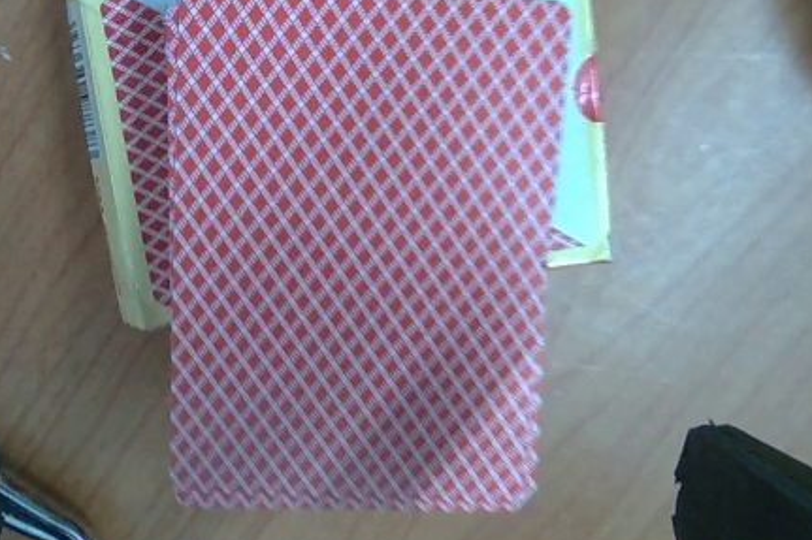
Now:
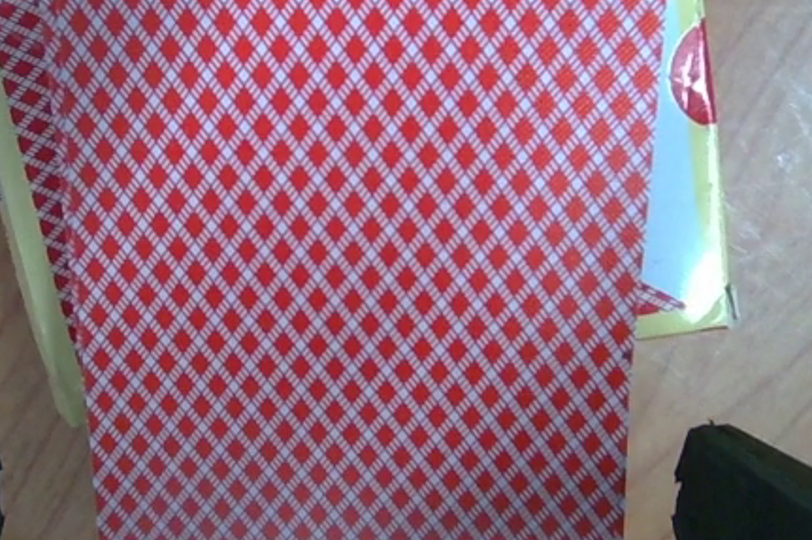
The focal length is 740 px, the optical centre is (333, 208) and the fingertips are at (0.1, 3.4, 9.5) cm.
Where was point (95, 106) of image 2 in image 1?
[199, 85]
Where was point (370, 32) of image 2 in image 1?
[386, 46]
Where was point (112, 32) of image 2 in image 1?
[215, 37]
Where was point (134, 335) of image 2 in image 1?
[212, 247]
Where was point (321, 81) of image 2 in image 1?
[353, 76]
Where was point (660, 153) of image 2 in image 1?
[566, 139]
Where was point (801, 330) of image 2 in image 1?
[662, 278]
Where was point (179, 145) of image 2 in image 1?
[255, 115]
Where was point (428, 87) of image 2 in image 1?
[422, 83]
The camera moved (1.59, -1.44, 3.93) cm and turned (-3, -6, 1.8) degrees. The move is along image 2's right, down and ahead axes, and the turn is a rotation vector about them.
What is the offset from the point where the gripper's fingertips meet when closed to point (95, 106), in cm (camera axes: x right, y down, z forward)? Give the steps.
Same point in image 1: (199, 85)
Lens distortion: small
Without the rotation = (199, 85) rotated by (3, 6, -1.8) degrees = (273, 50)
Parallax in x = 273 - 95 = 178 px
Pixels from centre = 273 - 333 = -60 px
Depth = (focal length * move right - pixels from centre * move ahead) / parallax = (740 * 1.59 - (-60) * 3.93) / 178 = (1176.6 - (-235.8)) / 178 = 1412.4 / 178 = 7.9 cm
Right of the camera = (x - centre x) * depth / focal length = (95 - 333) * 7.9 / 740 = -2.5 cm
Down from the camera = (y - centre y) * depth / focal length = (106 - 208) * 7.9 / 740 = -1.1 cm
Offset = (right, down, depth) - fingertips = (-2.5, -1.1, 7.9) - (0.1, 3.4, 9.5) = (-2.6, -4.5, -1.6) cm
Between the fingers? no
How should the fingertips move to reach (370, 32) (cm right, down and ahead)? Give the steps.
Same point in image 1: (386, 46)
Lens distortion: small
Without the rotation = (386, 46) rotated by (3, 6, -1.8) degrees = (460, 0)
Parallax in x = 460 - 370 = 90 px
Pixels from centre = 460 - 333 = 127 px
Depth = (focal length * move right - pixels from centre * move ahead) / parallax = (740 * 1.59 - 127 * 3.93) / 90 = (1176.6 - 499.11) / 90 = 677.49 / 90 = 7.5 cm
Right of the camera = (x - centre x) * depth / focal length = (370 - 333) * 7.5 / 740 = 0.4 cm
Down from the camera = (y - centre y) * depth / focal length = (32 - 208) * 7.5 / 740 = -1.8 cm
Offset = (right, down, depth) - fingertips = (0.4, -1.8, 7.5) - (0.1, 3.4, 9.5) = (0.3, -5.2, -2.0) cm
Between the fingers? no
